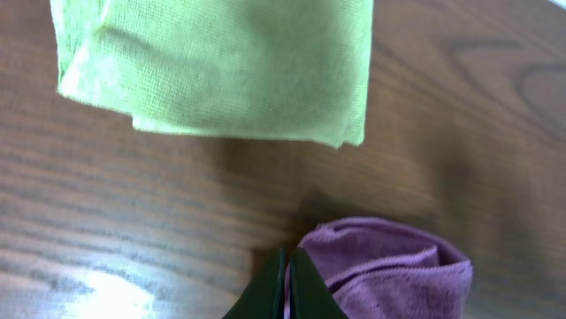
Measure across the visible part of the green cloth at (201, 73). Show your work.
True size ≈ 18.0 cm
Edges: (59, 73), (368, 73)
Size in the image = 368 − 59 = 309 px
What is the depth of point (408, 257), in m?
0.197
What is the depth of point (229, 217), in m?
0.205
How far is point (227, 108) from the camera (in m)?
0.153
